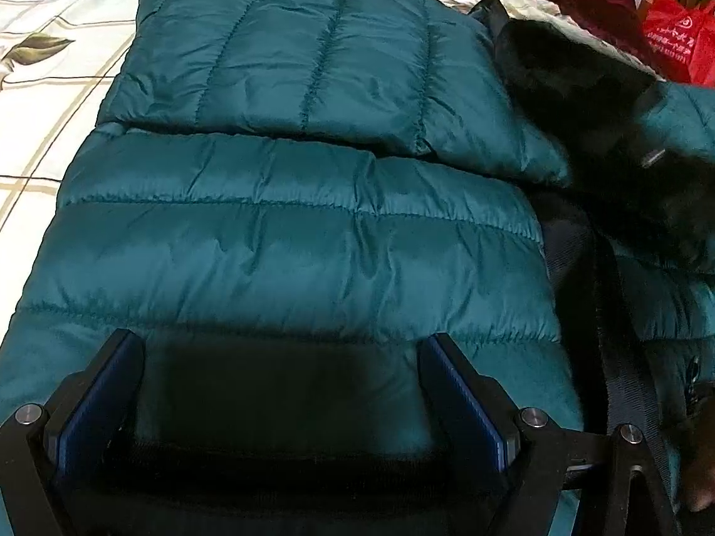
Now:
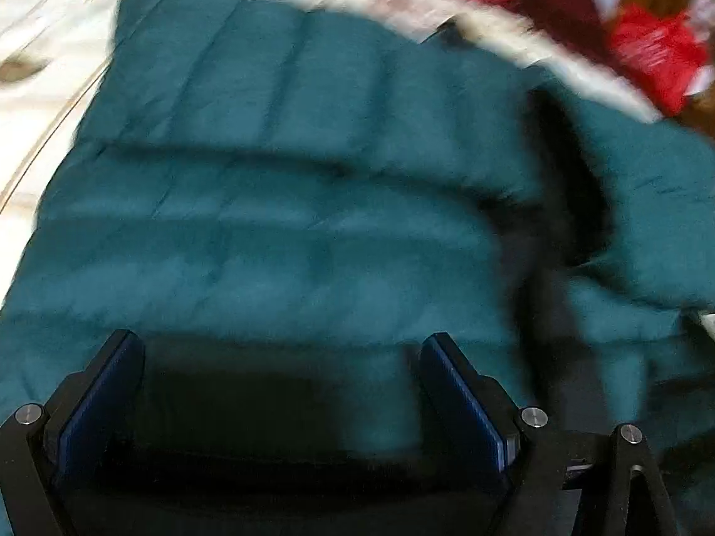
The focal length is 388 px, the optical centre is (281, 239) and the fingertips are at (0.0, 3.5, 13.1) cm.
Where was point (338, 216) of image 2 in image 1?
[378, 201]
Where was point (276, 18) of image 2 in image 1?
out of view
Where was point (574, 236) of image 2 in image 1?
[620, 225]
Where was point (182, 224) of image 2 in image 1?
[215, 207]
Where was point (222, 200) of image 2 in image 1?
[256, 182]
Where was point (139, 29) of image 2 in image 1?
[166, 3]
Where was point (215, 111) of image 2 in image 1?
[248, 88]
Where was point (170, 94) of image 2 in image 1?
[200, 70]
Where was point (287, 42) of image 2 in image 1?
[324, 16]
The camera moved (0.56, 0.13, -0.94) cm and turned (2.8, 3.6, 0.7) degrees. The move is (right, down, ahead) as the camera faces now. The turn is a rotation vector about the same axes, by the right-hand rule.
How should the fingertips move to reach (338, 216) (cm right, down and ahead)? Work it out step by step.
Match in image 1: (378, 201)
Lens distortion: too large to triangulate
Estimated depth ≈ 15.9 cm
Right of the camera = (x - centre x) * depth / focal length = (338 - 281) * 15.9 / 388 = 2.3 cm
Down from the camera = (y - centre y) * depth / focal length = (216 - 239) * 15.9 / 388 = -0.9 cm
From the fingertips = (right, down, depth) - fingertips = (2.3, -0.9, 15.9) - (0.0, 3.5, 13.1) = (2.3, -4.4, 2.8) cm
Would the fingertips close on that exact spot? no
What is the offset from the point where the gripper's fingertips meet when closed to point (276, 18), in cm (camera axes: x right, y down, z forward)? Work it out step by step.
Match in image 1: out of view, so can't triangulate
Estimated depth ≈ 20.2 cm
Right of the camera ≈ -0.3 cm
Down from the camera ≈ -13.1 cm
From the fingertips = (right, down, depth) - fingertips = (-0.3, -13.1, 20.2) - (0.0, 3.5, 13.1) = (-0.3, -16.6, 7.1) cm
Would the fingertips close on that exact spot? no
